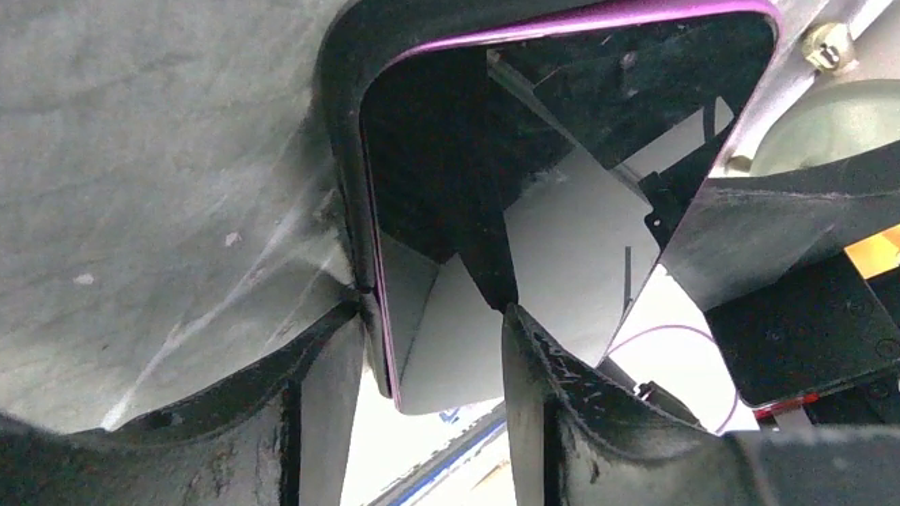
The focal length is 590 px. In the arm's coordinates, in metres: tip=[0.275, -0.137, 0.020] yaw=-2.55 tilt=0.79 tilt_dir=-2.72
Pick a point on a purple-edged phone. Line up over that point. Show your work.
Purple-edged phone: at (545, 124)
Where the gripper would land: (429, 311)
Error right in the image ≈ 0.019 m
Error up in the image ≈ 0.062 m
Image right, in the arm's axes = (cos(yaw), sin(yaw)) = (cos(-2.55), sin(-2.55)) = (-0.830, -0.558)
Image up, in the arm's axes = (-sin(yaw), cos(yaw)) = (0.558, -0.830)
Move = error right * image right + error up * image up = 0.019 * (-0.830, -0.558) + 0.062 * (0.558, -0.830) = (0.019, -0.062) m
Goal = tip + move = (0.275, -0.137) + (0.019, -0.062) = (0.294, -0.199) m
Distance to move = sqrt(0.019^2 + (-0.062)^2) = 0.065 m
Lined up before the move (within 0.02 m)? 0.065 >= 0.02, so no
